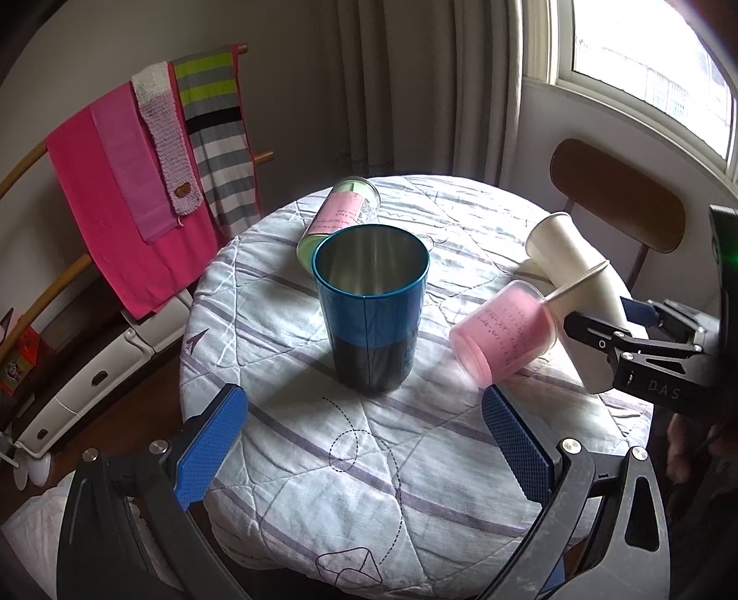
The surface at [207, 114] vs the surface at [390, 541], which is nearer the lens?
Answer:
The surface at [390, 541] is nearer.
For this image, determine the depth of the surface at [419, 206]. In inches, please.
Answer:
Roughly 15.2 in from the viewpoint.
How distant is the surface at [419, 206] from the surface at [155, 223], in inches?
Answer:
About 33.6 in apart.
